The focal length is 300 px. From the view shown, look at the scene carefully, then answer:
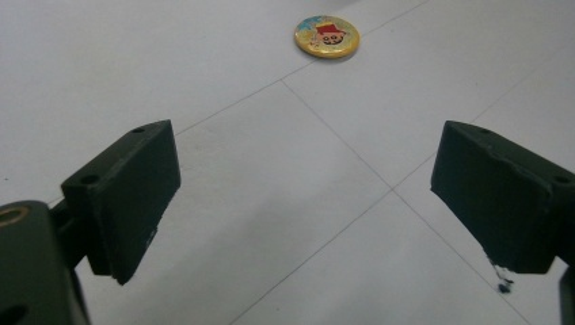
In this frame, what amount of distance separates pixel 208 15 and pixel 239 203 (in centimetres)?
14.6

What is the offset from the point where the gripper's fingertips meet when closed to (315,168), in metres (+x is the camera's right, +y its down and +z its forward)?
(0.010, 0.008, 0.045)

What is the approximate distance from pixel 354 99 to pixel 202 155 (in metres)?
0.094

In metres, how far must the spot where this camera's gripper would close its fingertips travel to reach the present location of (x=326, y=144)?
0.055

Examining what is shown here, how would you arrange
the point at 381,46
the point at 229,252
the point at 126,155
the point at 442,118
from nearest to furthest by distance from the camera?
the point at 126,155 < the point at 229,252 < the point at 442,118 < the point at 381,46

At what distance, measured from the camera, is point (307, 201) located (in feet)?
0.469

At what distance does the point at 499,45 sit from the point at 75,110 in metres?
0.277

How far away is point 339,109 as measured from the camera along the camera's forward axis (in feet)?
0.565

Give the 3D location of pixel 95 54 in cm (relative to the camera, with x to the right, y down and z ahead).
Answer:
(-12.3, -6.9, 18.6)

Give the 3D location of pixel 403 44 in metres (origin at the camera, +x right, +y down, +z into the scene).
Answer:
(0.080, -0.082, 0.201)

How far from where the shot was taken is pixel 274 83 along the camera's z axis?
0.180 metres

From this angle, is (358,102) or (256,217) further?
(358,102)

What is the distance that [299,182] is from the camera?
148mm

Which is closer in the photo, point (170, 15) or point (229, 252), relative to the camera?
point (229, 252)

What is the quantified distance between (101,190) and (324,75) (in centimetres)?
15.1

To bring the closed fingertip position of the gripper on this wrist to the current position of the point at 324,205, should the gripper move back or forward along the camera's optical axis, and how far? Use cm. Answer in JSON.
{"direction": "forward", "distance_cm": 3.5}

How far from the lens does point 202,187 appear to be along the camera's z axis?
0.473 ft

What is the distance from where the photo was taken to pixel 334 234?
0.444ft

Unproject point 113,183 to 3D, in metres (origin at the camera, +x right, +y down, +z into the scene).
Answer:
(-0.038, 0.005, 0.064)

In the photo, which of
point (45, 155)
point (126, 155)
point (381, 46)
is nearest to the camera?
point (126, 155)

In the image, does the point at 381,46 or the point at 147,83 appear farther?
the point at 381,46

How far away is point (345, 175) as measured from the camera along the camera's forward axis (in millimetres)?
151

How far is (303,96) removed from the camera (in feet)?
0.575

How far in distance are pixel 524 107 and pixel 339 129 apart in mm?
117

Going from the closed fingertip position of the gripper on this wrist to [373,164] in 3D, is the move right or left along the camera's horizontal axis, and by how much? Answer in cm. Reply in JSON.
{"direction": "right", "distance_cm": 4.0}

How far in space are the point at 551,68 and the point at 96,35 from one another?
0.304 meters

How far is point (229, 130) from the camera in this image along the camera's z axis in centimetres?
16.2
